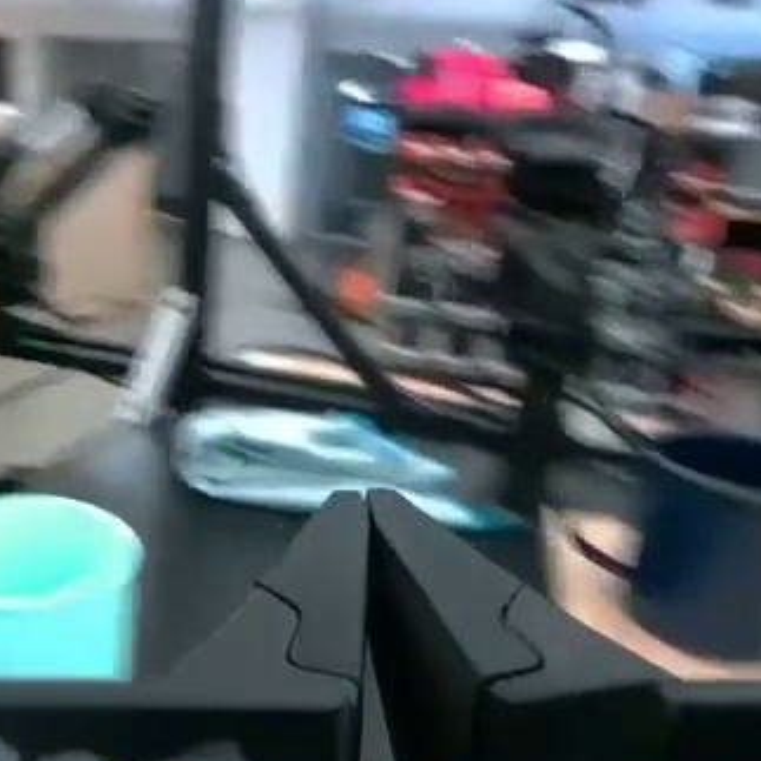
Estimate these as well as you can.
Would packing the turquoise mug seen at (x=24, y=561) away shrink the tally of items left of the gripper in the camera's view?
Yes.

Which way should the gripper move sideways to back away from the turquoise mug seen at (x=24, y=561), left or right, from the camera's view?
Right.

